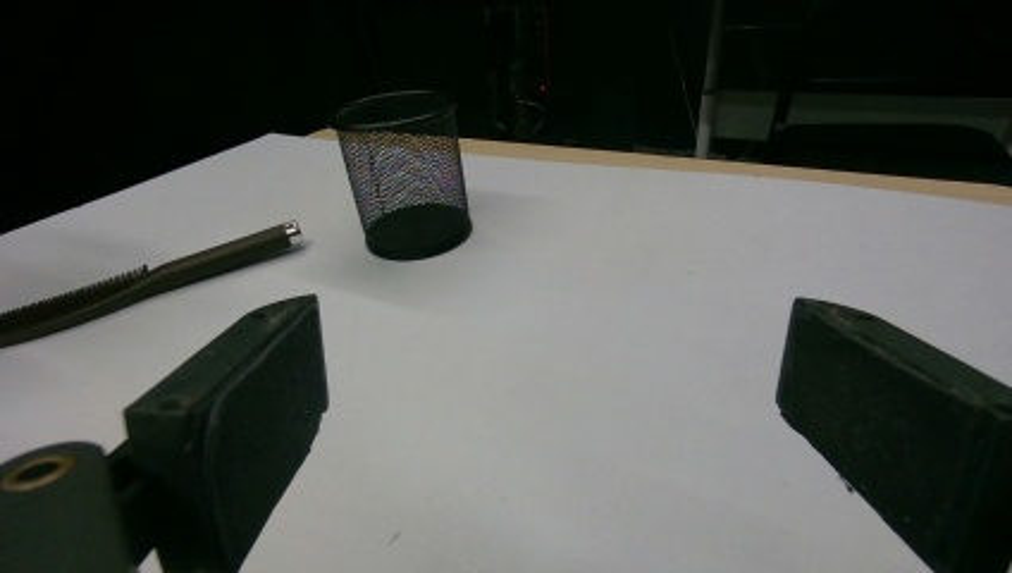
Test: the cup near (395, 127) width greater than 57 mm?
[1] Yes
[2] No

[1]

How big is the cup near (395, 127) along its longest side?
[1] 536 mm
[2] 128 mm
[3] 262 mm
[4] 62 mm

[2]

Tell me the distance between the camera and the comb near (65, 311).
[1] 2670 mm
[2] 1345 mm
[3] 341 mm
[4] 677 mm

[3]

